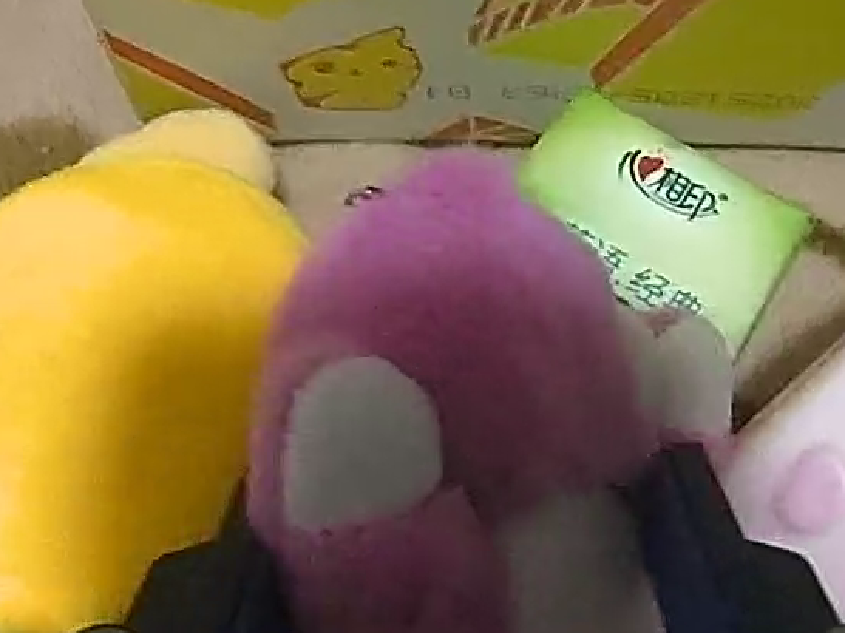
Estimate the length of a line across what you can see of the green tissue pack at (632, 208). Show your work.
Actual span ≈ 5.2 cm
Endpoints: (528, 150), (777, 290)
Span in the image = sqrt((777 - 528)^2 + (290 - 150)^2) = 286 px
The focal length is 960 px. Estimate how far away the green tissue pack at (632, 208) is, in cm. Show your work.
Distance = focal length * actual span / span in the image = 960 * 5.2 / 286 = 17.5 cm
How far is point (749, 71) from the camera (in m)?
0.182
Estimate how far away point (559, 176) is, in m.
0.171
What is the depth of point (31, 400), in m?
0.123
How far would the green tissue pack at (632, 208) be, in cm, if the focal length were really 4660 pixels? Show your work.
Distance = focal length * actual span / span in the image = 4660 * 5.2 / 286 = 84.7 cm
